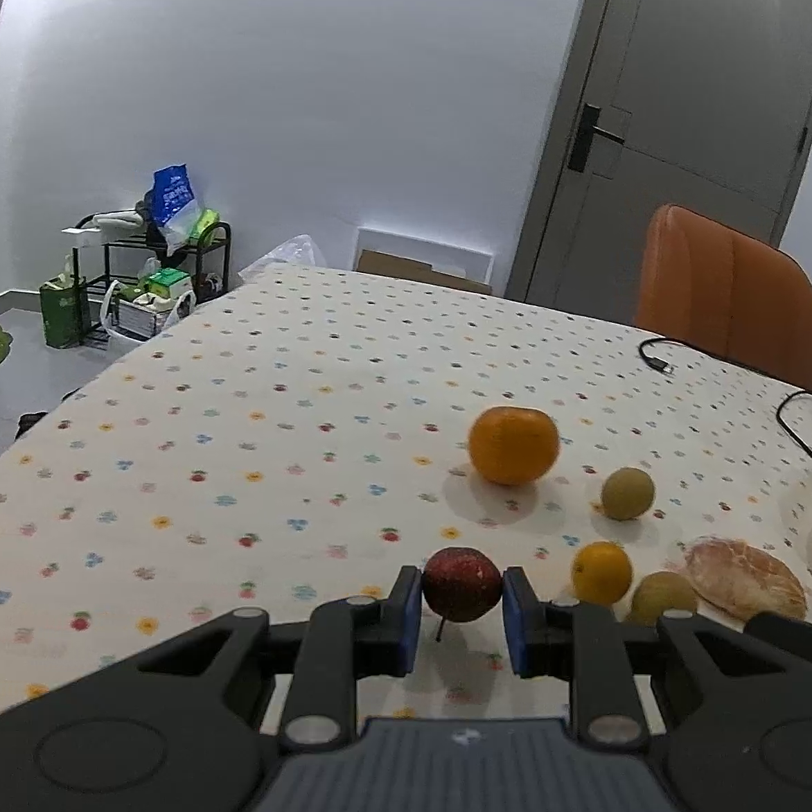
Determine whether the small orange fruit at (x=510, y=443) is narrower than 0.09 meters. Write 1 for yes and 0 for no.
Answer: 1
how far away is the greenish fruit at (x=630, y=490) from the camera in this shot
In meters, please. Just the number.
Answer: 0.240
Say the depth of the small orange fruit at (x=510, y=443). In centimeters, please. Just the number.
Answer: 23.3
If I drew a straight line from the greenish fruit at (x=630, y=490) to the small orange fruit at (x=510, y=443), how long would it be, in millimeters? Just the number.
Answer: 63
